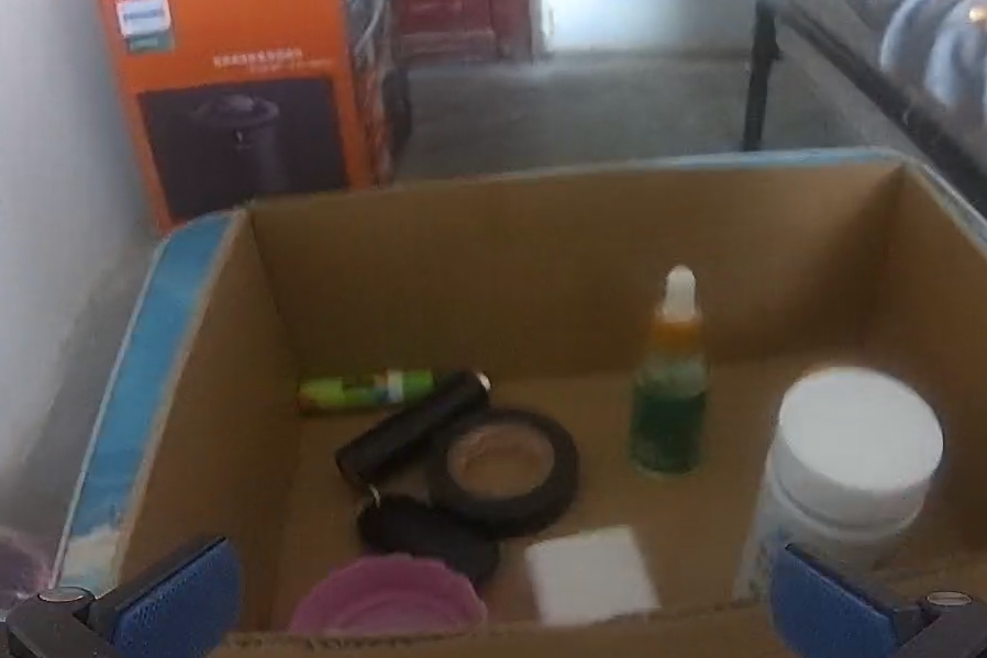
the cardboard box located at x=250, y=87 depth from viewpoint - 48.2 inches
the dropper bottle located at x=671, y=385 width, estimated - 1.1 inches
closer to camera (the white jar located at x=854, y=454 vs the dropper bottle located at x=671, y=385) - the white jar
